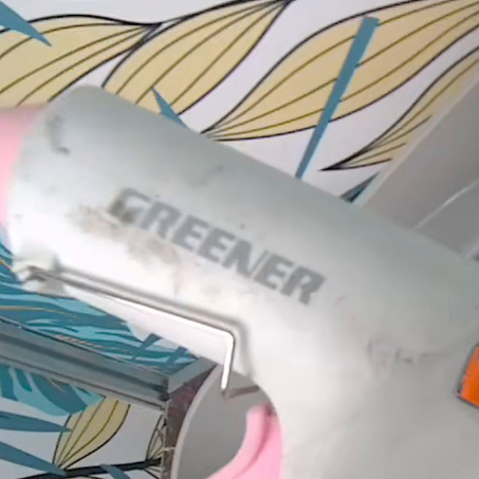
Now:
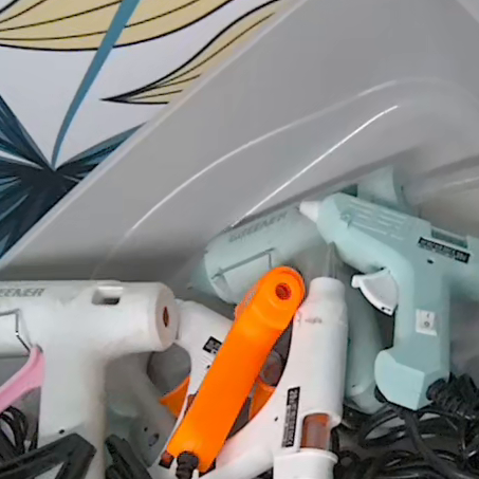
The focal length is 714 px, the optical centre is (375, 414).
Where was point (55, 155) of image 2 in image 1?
hidden
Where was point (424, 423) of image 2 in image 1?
out of view
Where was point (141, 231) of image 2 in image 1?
hidden
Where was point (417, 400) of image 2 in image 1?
out of view
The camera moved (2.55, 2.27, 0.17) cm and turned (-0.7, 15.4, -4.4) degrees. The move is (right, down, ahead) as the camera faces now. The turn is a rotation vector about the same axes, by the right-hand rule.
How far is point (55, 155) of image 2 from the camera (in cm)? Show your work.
Same point in image 1: hidden, so can't triangulate
Estimated depth ≈ 55.7 cm
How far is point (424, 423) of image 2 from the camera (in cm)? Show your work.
Same point in image 1: out of view, so can't triangulate
Estimated depth ≈ 33.3 cm
